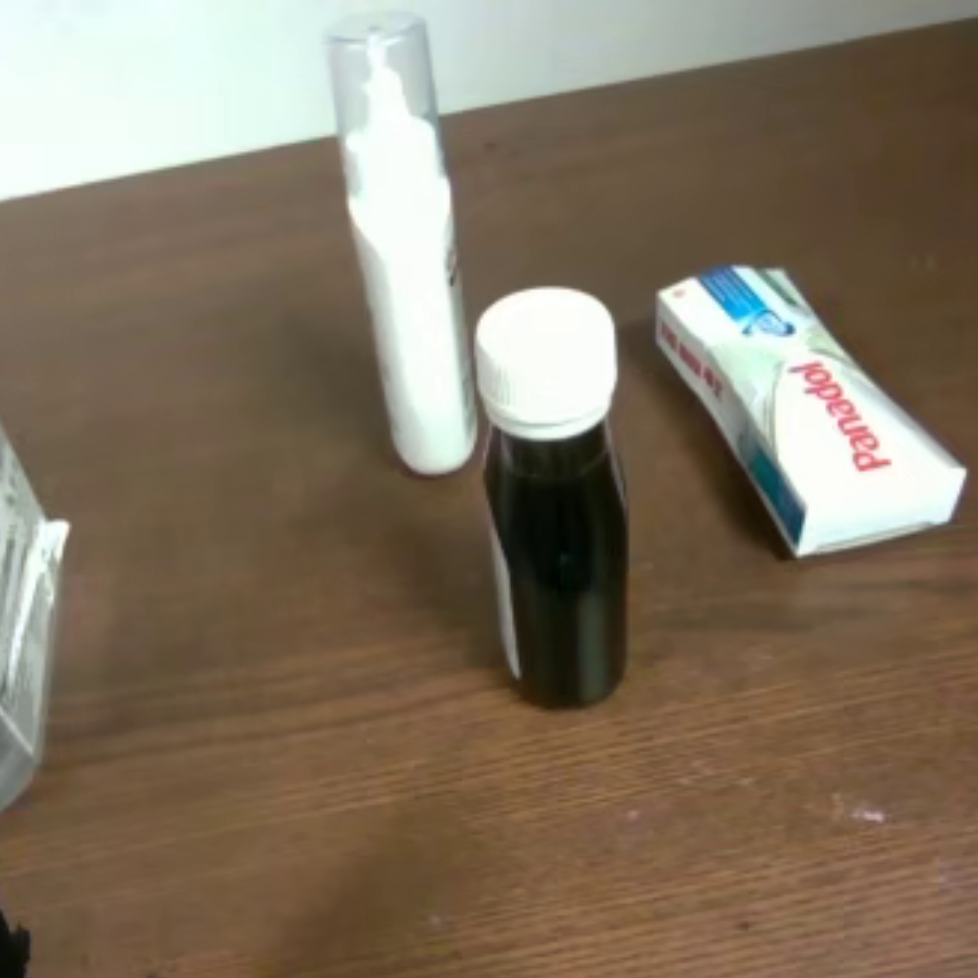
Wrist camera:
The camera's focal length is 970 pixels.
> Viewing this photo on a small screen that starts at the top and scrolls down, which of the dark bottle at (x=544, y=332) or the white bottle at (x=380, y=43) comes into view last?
The dark bottle
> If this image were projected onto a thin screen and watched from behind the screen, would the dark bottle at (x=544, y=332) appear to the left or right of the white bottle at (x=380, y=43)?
Left
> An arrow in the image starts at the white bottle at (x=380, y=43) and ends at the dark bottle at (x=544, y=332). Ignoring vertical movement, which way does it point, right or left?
Right
